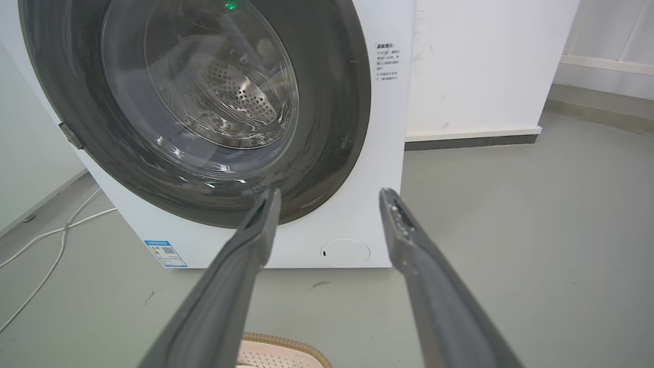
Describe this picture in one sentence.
A two-fingered gripper points toward a white front-loading washing machine on a grey floor, with the rim of a light-coloured container with small holes showing at the bottom edge.
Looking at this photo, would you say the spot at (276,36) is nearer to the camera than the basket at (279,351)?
yes
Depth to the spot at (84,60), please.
35.8 centimeters
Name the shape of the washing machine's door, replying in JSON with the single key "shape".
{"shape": "round"}
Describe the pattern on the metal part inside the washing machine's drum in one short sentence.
It is dotted with many small round holes.
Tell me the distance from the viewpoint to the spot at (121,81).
39.9 centimeters
